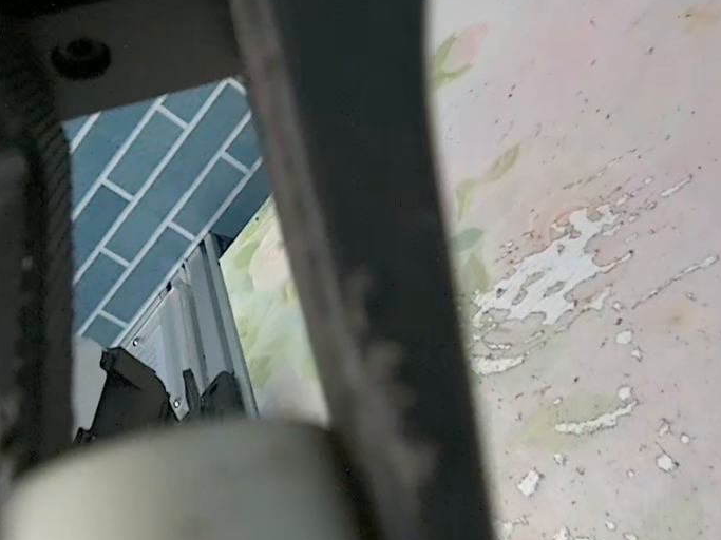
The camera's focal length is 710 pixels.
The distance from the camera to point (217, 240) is 74 cm.
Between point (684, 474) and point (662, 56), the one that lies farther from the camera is point (662, 56).
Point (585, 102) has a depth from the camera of 45 cm.
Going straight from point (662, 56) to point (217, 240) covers 47 cm.
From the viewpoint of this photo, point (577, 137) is 44 cm away.
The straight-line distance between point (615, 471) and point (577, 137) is 19 cm.
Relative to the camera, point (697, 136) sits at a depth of 38 cm.
